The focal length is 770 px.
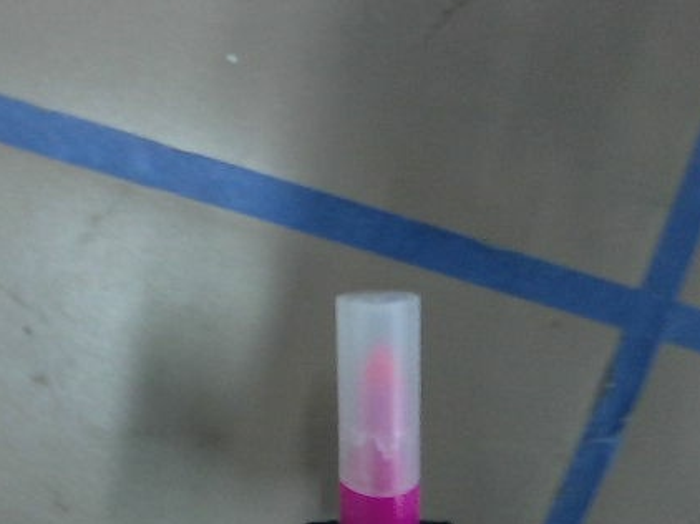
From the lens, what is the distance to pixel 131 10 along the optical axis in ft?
0.532

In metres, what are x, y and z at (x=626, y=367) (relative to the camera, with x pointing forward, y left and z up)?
(0.189, -0.067, -0.026)

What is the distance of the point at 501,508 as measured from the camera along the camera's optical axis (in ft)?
0.625

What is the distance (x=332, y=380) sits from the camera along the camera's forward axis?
17.9cm

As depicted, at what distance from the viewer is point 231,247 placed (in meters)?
0.172

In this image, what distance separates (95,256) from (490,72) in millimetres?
96

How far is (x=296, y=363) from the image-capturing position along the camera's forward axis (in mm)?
178

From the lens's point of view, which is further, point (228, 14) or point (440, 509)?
point (440, 509)

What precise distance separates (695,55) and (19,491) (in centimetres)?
18.4

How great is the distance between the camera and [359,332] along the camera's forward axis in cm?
13.7

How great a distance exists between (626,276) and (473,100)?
0.056 m

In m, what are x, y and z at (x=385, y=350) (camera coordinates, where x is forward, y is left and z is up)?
(0.137, -0.006, -0.016)

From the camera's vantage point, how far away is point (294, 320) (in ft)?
0.578

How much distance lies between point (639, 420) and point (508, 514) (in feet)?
0.131

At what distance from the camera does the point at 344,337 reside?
13.9 cm

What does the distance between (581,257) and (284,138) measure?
0.075 meters

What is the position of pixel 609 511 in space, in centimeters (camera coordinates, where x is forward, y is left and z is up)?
(19.5, -6.5, -6.3)

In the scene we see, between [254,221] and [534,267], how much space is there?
0.217ft

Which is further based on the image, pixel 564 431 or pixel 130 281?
pixel 564 431

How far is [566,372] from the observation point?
7.37 inches
